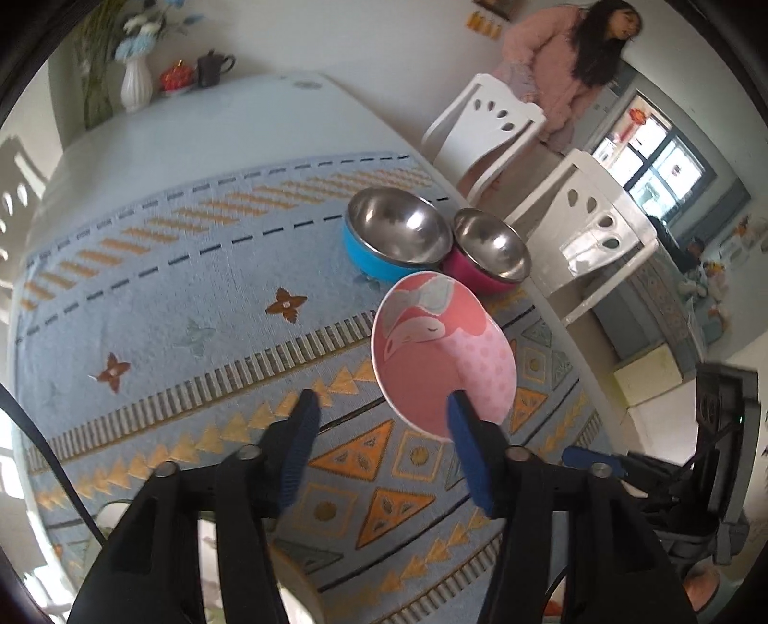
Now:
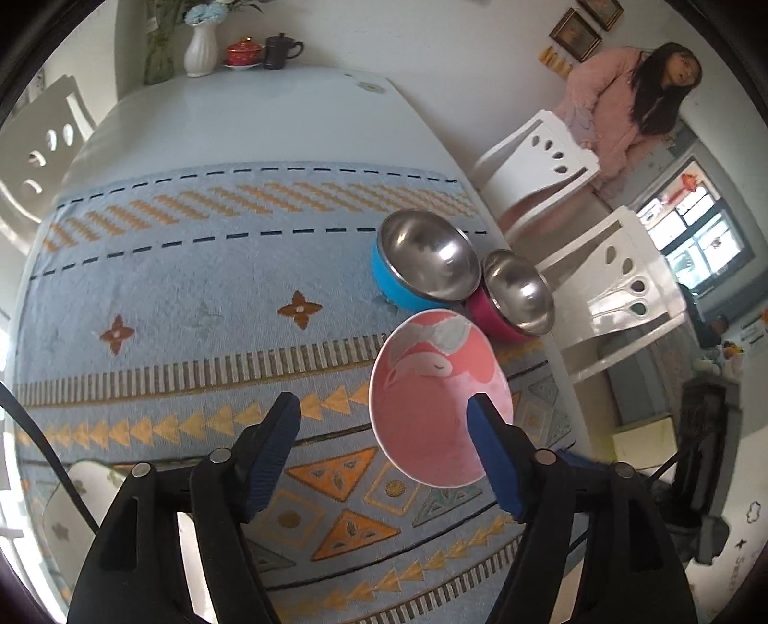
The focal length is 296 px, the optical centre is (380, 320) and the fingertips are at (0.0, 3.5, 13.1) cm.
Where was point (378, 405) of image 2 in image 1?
[383, 377]
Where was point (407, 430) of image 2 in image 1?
[416, 396]
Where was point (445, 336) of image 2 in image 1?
[431, 297]
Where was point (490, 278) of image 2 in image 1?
[462, 236]
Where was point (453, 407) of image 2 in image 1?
[455, 364]
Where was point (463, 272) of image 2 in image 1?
[435, 236]
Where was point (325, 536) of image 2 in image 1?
[364, 520]
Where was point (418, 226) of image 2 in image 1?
[383, 201]
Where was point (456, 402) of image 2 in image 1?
[456, 359]
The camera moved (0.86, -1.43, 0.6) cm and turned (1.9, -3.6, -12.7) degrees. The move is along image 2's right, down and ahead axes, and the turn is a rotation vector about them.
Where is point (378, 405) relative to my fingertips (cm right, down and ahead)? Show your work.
Match in image 1: (383, 377)
Lens distortion: too large to triangulate
Depth by eye ~ 23.4 cm
Right of the camera ~ -0.2 cm
Down from the camera ~ 6.9 cm
From the fingertips = (right, down, depth) - fingertips = (-0.2, 6.9, 23.4) - (0.0, 3.5, 13.1) = (-0.2, 3.4, 10.3) cm
Between the fingers? no
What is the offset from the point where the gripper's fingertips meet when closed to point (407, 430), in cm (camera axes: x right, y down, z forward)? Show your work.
Match in image 1: (416, 396)
Lens distortion: too large to triangulate
Depth by eye ~ 26.6 cm
Right of the camera ~ 2.5 cm
Down from the camera ~ 10.4 cm
From the fingertips = (right, down, depth) - fingertips = (2.5, 10.4, 26.6) - (0.0, 3.5, 13.1) = (2.5, 6.9, 13.5) cm
Between the fingers? no
